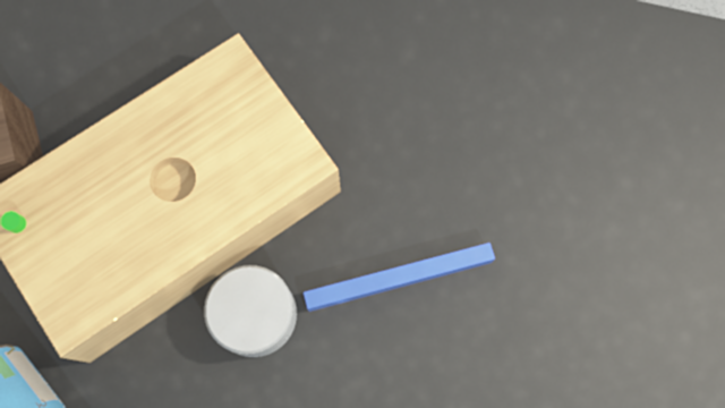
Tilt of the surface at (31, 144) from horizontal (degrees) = 90
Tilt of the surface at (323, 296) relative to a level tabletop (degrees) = 0
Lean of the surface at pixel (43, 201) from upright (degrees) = 90
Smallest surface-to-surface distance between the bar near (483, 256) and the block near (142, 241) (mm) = 35
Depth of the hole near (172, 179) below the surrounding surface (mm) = 9
